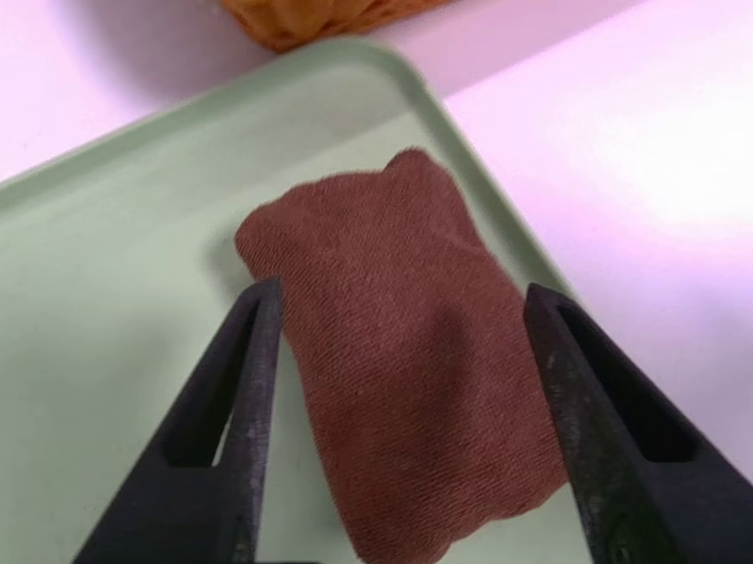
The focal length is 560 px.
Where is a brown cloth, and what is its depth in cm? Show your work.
Location: (403, 301)
Endpoints: (342, 174), (478, 527)
Apparent size = √((478 − 342)² + (527 − 174)²) = 378 px
Actual size ≈ 11.0 cm
Depth = focal length × actual size / apparent size = 560 × 11.0 / 378 = 16.3 cm
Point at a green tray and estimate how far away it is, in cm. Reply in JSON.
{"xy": [10, 326], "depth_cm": 21.4}
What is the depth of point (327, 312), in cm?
16.2
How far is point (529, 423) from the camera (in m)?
0.155
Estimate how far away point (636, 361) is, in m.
0.223
